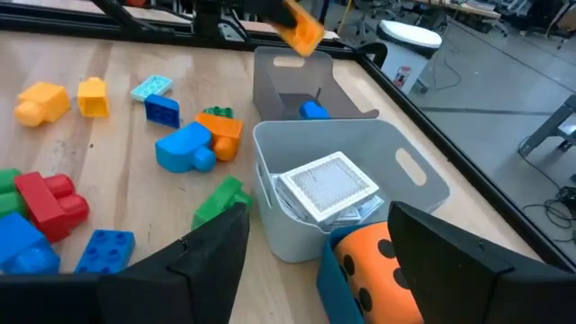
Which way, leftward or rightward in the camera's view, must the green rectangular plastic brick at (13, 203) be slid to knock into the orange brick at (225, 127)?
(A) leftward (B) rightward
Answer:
B
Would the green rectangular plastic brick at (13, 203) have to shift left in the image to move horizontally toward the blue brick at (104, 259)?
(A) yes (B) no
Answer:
B
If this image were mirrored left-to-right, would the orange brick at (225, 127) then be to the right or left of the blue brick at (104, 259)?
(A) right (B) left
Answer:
B
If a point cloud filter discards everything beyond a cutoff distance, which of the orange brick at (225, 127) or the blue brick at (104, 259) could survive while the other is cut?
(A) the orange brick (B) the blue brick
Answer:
B
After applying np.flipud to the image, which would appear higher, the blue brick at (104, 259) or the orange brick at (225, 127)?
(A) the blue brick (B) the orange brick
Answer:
A
